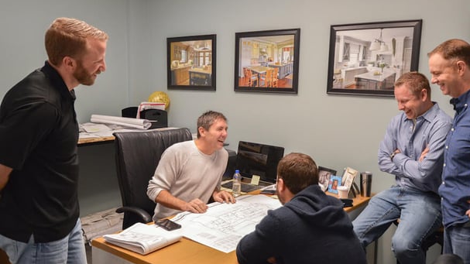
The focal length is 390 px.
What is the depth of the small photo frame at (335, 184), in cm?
279.2
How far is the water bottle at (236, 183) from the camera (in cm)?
266.8
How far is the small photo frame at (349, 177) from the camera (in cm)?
275.6
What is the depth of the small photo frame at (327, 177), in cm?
288.9
